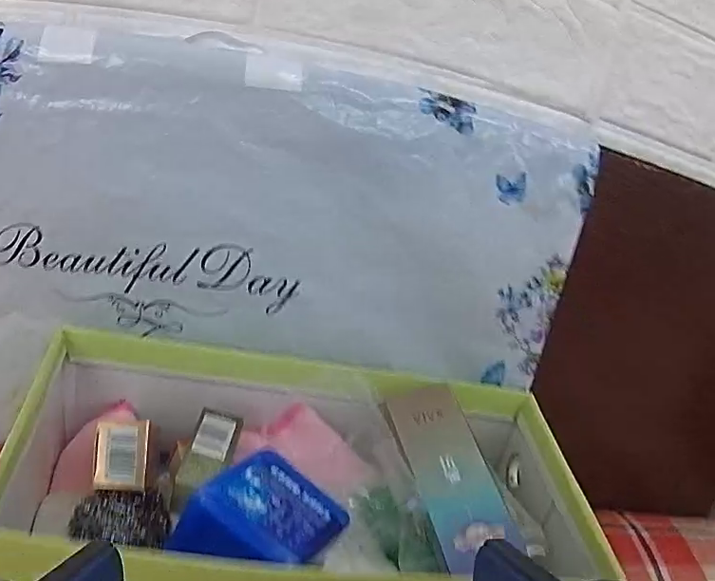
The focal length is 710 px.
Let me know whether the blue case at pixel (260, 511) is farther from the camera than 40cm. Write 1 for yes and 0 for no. 0
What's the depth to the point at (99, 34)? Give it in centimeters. 33.4cm
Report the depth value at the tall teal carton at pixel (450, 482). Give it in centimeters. 34.0cm
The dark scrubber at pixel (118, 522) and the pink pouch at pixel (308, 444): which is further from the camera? the pink pouch
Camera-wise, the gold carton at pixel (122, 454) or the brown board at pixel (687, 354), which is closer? the gold carton
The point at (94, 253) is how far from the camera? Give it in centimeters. 37.0cm
